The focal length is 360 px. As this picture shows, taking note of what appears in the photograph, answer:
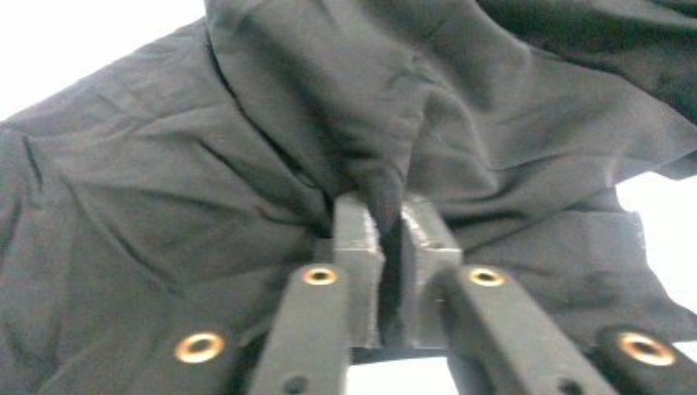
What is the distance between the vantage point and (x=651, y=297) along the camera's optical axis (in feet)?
0.301

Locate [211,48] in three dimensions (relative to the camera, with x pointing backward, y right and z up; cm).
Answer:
(-13.9, -5.4, 5.8)

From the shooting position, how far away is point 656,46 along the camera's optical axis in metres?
0.120

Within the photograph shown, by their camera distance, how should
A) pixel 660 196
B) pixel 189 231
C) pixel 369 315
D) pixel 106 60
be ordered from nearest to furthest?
pixel 369 315, pixel 189 231, pixel 660 196, pixel 106 60

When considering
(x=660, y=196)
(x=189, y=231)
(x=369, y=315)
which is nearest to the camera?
(x=369, y=315)

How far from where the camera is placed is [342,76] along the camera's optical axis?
0.104 meters

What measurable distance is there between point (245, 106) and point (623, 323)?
0.396ft

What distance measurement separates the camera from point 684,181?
0.418ft

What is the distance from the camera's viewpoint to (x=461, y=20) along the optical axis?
116 mm

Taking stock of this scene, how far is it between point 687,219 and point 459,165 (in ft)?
0.325

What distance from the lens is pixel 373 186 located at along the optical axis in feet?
0.315

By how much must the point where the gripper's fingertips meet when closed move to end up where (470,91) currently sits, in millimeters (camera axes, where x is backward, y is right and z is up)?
(-8, 32, 44)

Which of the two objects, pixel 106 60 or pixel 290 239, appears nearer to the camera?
pixel 290 239

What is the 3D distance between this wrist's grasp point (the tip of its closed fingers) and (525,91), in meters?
0.069

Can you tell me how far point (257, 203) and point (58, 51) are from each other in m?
0.136

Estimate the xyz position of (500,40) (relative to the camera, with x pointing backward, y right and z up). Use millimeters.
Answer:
(-118, 51, 52)

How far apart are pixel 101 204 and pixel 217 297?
0.042 m

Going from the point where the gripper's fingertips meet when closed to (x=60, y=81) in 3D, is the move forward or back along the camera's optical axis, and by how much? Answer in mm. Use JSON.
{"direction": "forward", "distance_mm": 33}

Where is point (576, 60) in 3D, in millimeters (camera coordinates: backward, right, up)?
(-131, 84, 51)

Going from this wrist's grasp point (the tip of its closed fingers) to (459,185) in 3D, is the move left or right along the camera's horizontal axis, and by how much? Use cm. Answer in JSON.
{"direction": "right", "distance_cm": 2.3}

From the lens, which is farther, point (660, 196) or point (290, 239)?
point (660, 196)

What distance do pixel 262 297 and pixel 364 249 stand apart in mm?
32

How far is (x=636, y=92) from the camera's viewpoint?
0.385 ft

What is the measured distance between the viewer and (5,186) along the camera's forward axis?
10.5 cm

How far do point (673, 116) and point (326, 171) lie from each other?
11.6cm

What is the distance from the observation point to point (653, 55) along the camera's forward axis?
0.121 meters

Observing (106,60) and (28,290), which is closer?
(28,290)
